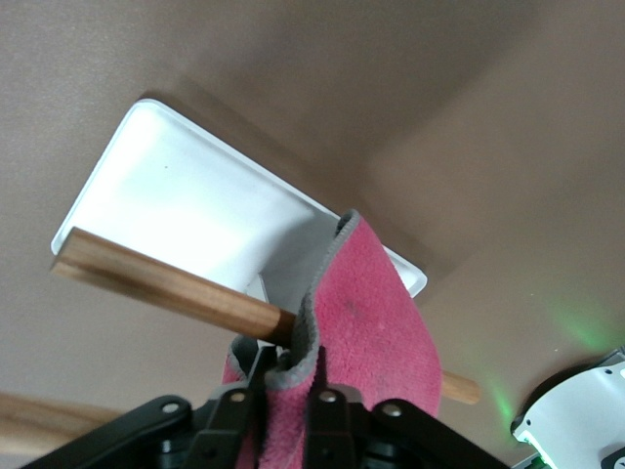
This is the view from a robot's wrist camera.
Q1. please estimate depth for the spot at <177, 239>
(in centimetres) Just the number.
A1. 23.0

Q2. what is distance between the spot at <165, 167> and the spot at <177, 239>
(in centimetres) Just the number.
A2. 4.8

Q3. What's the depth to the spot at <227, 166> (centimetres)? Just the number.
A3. 20.9

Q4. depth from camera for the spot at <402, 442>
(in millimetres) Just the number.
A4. 100

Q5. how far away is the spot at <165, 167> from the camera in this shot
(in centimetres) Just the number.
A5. 20.1

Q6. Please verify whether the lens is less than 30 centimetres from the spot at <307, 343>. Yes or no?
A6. yes

